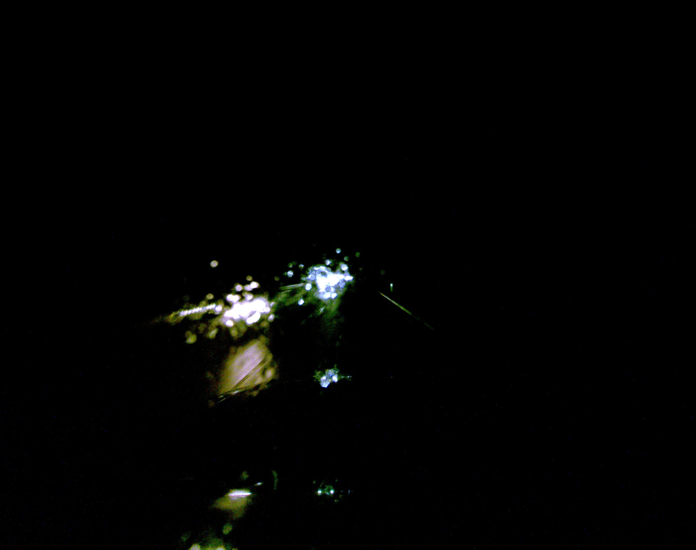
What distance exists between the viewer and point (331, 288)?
1351 inches

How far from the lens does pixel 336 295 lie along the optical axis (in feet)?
63.7

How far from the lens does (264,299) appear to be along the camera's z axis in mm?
8482

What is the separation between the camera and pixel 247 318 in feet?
26.2

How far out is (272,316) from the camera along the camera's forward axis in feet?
29.7

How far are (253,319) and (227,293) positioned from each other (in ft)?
3.66

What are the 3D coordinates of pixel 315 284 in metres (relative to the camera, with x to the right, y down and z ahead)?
(-4.89, 1.45, 34.07)

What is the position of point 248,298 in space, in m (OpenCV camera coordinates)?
(-3.29, 0.79, 8.19)

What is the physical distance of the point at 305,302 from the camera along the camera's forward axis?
15488 mm

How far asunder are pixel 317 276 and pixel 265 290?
25.2 meters

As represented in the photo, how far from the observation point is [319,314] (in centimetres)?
1008

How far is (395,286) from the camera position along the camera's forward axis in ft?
77.7

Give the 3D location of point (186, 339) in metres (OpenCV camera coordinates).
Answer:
(-4.21, 1.64, 6.59)

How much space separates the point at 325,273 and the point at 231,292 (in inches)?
1042

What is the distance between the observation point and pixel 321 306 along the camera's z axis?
12.7 m
